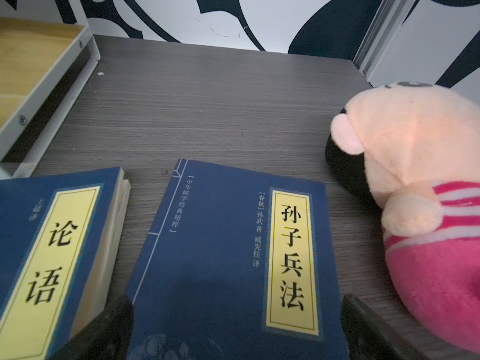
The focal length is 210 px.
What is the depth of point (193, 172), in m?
0.179
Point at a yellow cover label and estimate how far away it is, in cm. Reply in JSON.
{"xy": [19, 343], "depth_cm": 9.9}
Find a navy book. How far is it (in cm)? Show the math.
Pixel: (233, 286)
Opposite edges: (135, 265), (335, 265)
Size in the image = 335 - 135 = 200 px
True size ≈ 13.2 cm
Distance = focal length * true size / size in the image = 210 * 13.2 / 200 = 13.9 cm
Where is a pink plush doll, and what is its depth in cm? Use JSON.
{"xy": [471, 250], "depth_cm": 11.0}
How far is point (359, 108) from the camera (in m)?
0.166
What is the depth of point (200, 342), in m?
0.114
